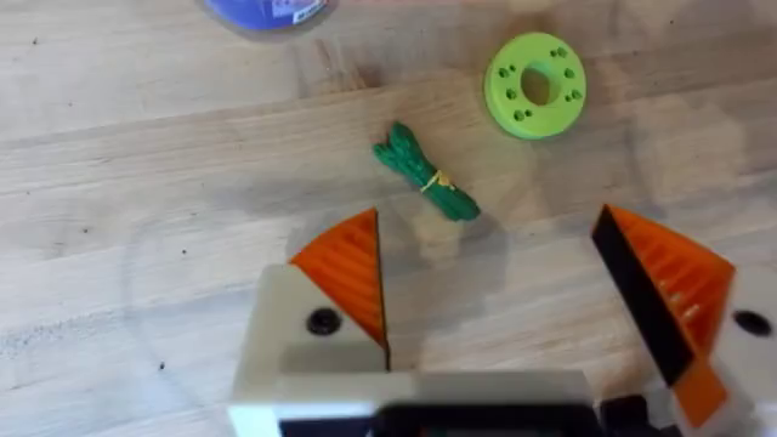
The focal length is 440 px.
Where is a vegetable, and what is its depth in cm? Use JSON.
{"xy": [425, 179], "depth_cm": 37.1}
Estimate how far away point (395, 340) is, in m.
0.376
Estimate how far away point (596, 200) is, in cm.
41.8
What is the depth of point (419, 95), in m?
0.399
